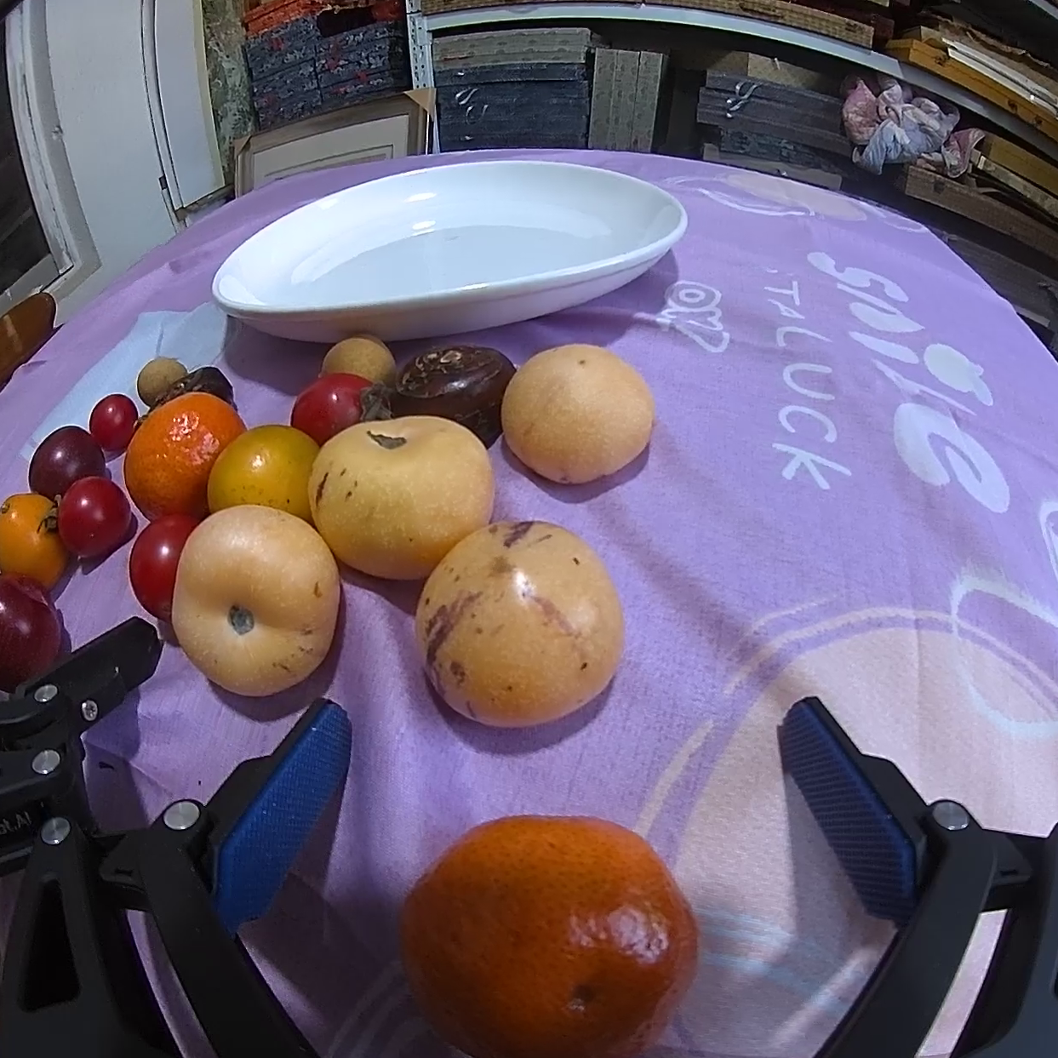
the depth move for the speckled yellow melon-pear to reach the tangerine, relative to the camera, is closer
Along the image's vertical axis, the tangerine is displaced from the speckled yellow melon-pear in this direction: down.
